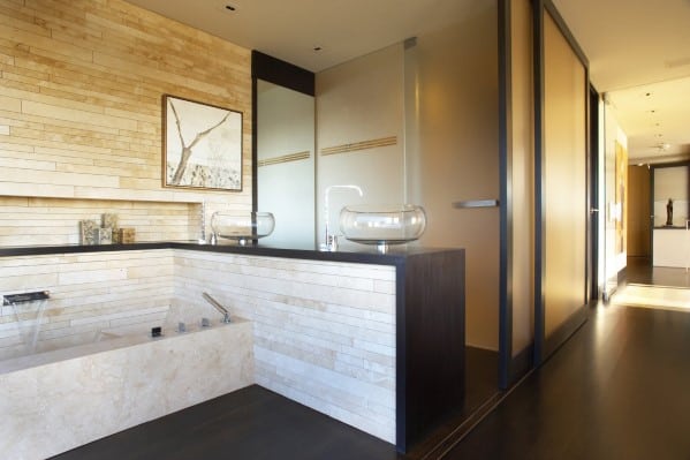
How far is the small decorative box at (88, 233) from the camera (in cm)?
317.8
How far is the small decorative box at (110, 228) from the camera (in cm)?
330.5
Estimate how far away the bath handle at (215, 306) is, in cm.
267.0
